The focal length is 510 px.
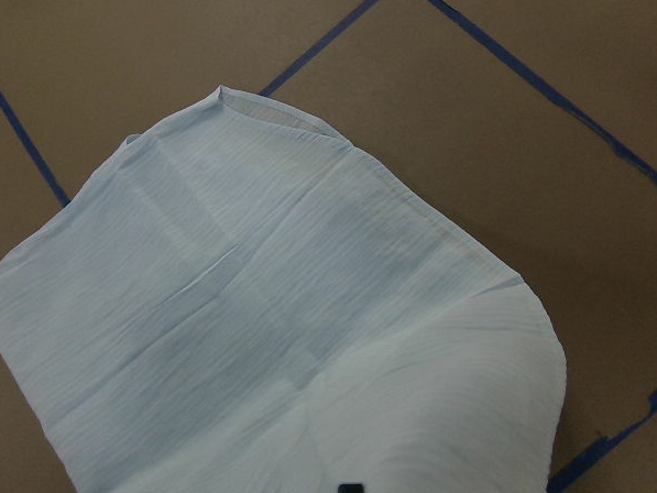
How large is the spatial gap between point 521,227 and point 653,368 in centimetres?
13.0

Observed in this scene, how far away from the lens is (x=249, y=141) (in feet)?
1.539

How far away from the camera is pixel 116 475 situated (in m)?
0.419

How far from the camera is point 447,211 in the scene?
1.347 ft

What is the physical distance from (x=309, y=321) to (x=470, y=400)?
0.155 metres

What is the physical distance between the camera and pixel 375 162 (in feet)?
1.425

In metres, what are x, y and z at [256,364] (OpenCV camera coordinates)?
(-0.058, 0.096, 0.414)

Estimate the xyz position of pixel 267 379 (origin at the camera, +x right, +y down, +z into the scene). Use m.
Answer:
(-0.049, 0.106, 0.409)

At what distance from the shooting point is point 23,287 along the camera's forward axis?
0.489 m

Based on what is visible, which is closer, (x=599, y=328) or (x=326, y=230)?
(x=599, y=328)

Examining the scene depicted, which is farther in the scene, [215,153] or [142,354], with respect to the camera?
[215,153]

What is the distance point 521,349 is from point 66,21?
0.585 meters

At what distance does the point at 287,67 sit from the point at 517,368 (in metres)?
0.335

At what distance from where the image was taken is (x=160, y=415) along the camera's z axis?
1.380 feet

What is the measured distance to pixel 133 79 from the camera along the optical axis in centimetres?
52.7

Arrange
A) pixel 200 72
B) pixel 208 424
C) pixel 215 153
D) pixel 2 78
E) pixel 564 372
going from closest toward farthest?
1. pixel 564 372
2. pixel 208 424
3. pixel 215 153
4. pixel 200 72
5. pixel 2 78

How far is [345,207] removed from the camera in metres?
0.431

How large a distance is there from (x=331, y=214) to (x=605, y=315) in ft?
0.720

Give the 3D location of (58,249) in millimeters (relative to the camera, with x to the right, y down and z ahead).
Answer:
(-262, 3, 491)

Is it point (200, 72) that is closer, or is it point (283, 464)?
point (283, 464)

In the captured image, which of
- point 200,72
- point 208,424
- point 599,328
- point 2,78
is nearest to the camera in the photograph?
point 599,328

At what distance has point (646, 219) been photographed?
37.4cm

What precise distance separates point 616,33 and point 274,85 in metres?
0.295
